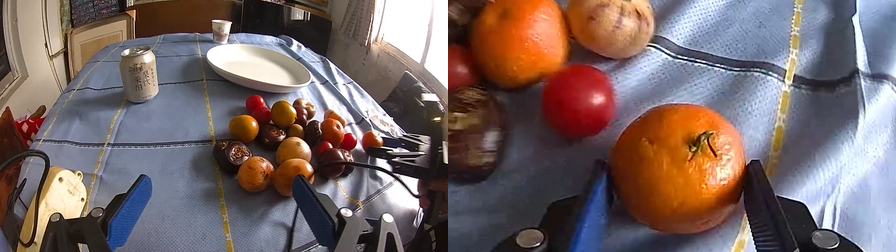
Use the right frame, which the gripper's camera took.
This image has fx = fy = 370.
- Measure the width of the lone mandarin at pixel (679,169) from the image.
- Roughly 0.042 meters
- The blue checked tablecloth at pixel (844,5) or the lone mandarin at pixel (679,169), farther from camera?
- The blue checked tablecloth
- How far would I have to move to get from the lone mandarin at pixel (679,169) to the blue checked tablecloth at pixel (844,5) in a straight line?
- Roughly 0.166 meters
